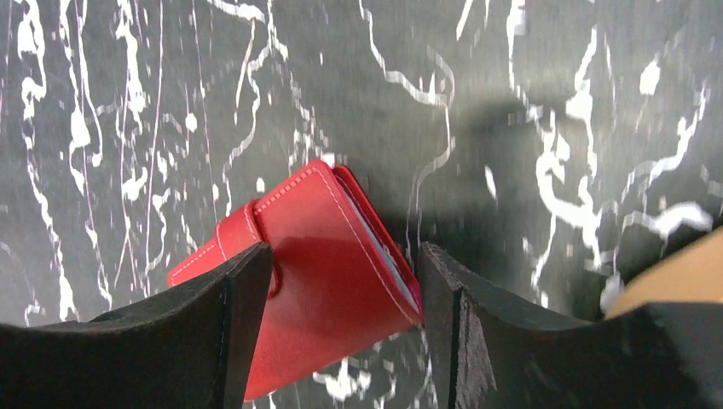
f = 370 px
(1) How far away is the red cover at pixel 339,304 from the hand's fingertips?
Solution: 0.021 metres
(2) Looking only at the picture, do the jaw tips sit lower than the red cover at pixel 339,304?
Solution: no
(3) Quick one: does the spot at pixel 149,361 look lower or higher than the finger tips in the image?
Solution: lower
